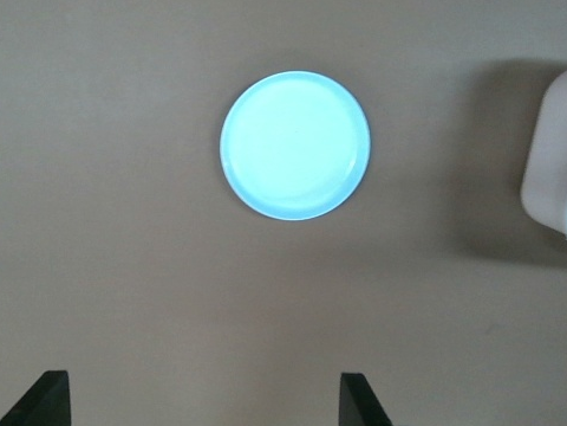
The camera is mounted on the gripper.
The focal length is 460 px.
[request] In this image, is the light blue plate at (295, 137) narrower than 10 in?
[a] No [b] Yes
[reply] [b]
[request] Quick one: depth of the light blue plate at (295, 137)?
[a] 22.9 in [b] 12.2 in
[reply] [a]
